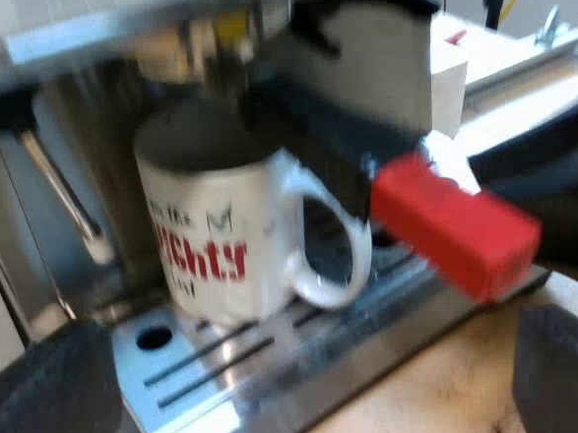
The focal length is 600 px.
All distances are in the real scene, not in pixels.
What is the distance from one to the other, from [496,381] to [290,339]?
130 millimetres

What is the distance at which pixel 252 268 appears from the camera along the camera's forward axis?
299 mm

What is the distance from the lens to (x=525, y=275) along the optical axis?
0.530 feet

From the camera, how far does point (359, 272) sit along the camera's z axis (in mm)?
298

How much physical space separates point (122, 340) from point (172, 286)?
0.037 metres

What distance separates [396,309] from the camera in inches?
13.01

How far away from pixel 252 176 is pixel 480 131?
0.368 metres

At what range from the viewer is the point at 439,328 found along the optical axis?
0.358 m

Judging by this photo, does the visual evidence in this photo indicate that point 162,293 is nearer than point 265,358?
No

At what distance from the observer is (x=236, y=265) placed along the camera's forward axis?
0.969 feet

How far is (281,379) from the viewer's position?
0.971 ft

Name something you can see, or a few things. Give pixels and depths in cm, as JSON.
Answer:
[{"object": "white box", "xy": [451, 70], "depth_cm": 50.5}, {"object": "white mug", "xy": [223, 238], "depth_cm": 28.4}, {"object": "metal steam wand", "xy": [65, 199], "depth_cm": 30.8}, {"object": "wooden tabletop", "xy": [419, 396], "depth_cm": 34.3}]

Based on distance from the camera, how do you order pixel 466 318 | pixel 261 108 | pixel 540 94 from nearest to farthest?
pixel 261 108 < pixel 466 318 < pixel 540 94

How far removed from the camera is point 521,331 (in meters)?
0.114

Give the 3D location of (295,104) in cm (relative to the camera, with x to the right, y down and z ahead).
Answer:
(0.2, -3.9, 20.9)

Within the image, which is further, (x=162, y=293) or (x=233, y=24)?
(x=162, y=293)

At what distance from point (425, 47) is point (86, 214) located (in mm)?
256

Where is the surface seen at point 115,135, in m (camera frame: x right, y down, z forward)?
(-0.089, -0.042, 0.312)
